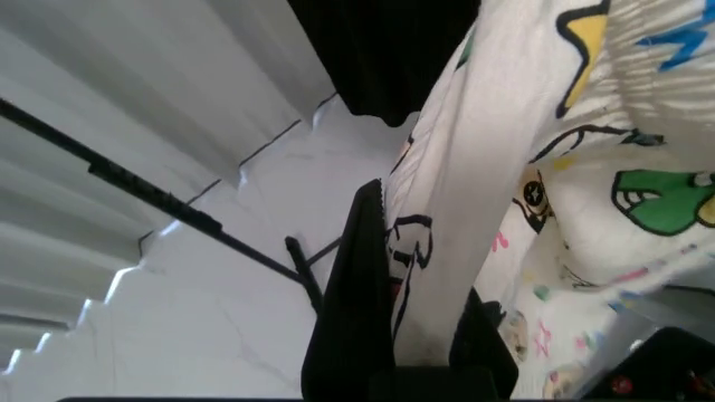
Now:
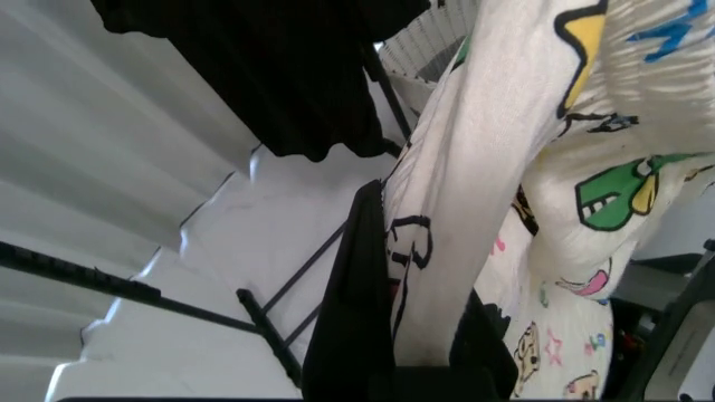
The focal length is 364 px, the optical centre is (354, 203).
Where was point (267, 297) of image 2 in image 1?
[313, 250]
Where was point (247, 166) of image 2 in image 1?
[311, 118]
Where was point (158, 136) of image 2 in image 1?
[236, 73]
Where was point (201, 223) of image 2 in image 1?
[261, 165]
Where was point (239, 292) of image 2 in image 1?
[287, 239]
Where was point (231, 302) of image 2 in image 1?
[280, 247]
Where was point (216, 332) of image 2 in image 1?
[260, 271]
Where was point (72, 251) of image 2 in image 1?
[143, 169]
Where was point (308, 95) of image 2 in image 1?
[402, 56]
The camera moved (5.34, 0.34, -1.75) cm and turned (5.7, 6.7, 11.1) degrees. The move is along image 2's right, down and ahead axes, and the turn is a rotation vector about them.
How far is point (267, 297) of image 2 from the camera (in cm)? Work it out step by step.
Match in image 1: (313, 250)
Lens distortion: small
Corrected for the turn = (313, 250) rotated by (-5.7, -6.7, -11.1) degrees = (282, 300)
Shift in x = 282 - 267 = 15 px
Pixels from centre = 282 - 354 = -72 px
Depth = (focal length × move right - pixels from centre × move ahead) / shift = (364 × 5.34 - (-72) × (-1.75)) / 15 = (1943.76 - 126) / 15 = 1817.76 / 15 = 121.2 cm
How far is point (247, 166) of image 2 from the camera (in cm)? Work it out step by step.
Match in image 1: (311, 118)
Lens distortion: small
Corrected for the turn = (311, 118) rotated by (-5.7, -6.7, -11.1) degrees = (256, 168)
Shift in x = 256 - 247 = 9 px, too small to triangulate
Depth by eye ≈ 153.6 cm
